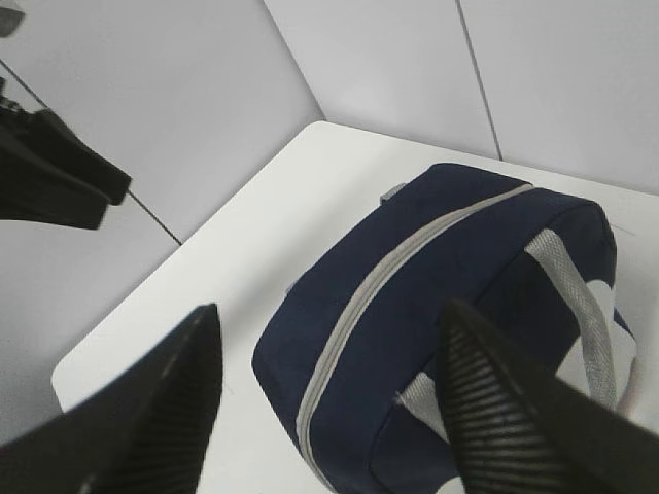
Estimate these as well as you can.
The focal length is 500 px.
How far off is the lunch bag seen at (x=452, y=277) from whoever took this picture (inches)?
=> Approximately 11.4 inches
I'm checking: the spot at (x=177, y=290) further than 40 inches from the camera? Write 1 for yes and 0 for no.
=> 0
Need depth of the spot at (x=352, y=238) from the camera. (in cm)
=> Approximately 35.4 centimetres
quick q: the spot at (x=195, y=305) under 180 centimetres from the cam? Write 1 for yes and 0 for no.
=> 1
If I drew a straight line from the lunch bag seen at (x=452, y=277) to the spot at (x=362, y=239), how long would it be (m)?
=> Approximately 0.077 metres
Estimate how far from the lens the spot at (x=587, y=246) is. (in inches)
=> Approximately 12.1 inches
